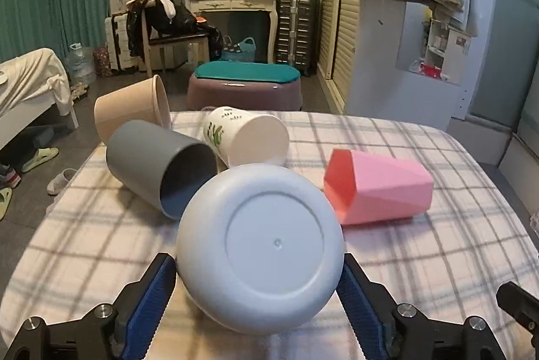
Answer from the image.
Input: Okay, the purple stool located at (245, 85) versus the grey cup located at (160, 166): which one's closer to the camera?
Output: the grey cup
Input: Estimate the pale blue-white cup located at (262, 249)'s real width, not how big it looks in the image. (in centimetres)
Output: 6.5 centimetres
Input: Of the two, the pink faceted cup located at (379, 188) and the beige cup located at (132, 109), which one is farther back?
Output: the beige cup
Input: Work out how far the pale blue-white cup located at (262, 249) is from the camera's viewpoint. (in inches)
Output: 3.7 inches
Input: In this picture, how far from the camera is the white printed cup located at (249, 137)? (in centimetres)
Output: 25.0 centimetres
